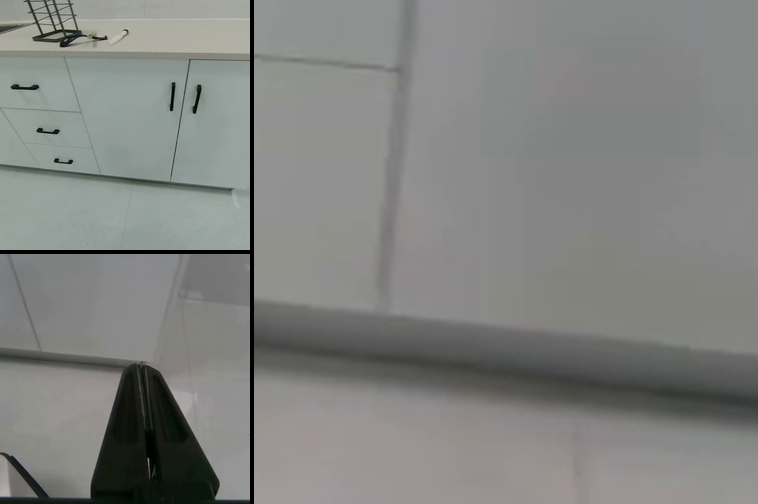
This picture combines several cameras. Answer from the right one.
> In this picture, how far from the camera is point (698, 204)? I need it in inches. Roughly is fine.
Approx. 31 in.
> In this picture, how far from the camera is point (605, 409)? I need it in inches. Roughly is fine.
Approx. 38 in.
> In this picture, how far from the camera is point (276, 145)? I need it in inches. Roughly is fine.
Approx. 30 in.
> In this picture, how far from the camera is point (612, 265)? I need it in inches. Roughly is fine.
Approx. 33 in.
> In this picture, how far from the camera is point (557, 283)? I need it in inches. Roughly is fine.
Approx. 33 in.
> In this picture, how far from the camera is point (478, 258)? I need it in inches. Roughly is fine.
Approx. 33 in.
